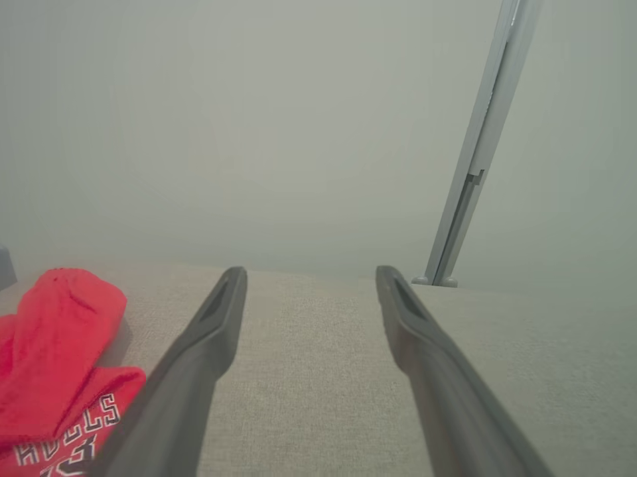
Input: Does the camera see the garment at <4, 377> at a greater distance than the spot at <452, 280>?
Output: no
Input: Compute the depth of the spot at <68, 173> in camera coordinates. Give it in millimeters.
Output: About 628 mm.
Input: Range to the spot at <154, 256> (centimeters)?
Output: The camera is 71.3 cm from the spot at <154, 256>.
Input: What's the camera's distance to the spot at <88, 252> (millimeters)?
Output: About 694 mm from the camera.
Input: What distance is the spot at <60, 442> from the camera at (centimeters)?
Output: Maybe 17.7 cm.
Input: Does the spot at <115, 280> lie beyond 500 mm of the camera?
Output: no
